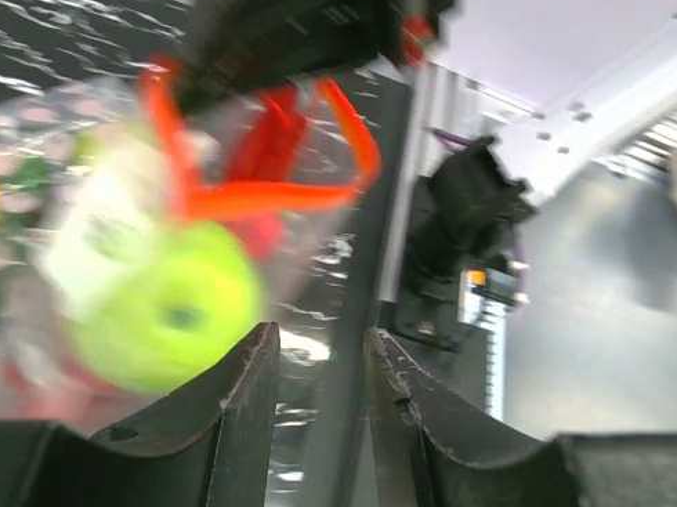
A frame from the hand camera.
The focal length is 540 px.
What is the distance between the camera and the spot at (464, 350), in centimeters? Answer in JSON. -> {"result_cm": 51.8}
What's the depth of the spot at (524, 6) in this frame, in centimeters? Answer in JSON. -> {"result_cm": 65.9}
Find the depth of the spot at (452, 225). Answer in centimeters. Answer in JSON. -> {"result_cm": 46.0}
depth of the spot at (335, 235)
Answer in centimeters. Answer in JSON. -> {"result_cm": 54.4}
